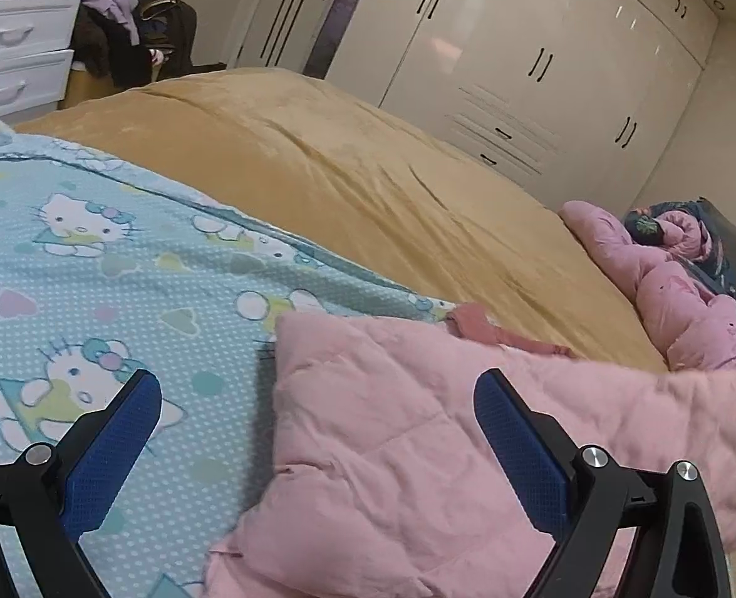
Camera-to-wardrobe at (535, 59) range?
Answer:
about 195.6 cm
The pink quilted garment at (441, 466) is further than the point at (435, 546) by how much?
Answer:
about 4.4 cm
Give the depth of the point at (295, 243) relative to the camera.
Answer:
about 42.0 cm
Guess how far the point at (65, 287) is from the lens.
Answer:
about 22.9 cm
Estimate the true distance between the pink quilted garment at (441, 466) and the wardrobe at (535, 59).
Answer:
about 259.4 cm
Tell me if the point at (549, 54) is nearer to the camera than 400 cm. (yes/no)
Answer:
yes
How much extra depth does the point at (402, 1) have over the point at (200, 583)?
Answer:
about 169.5 cm
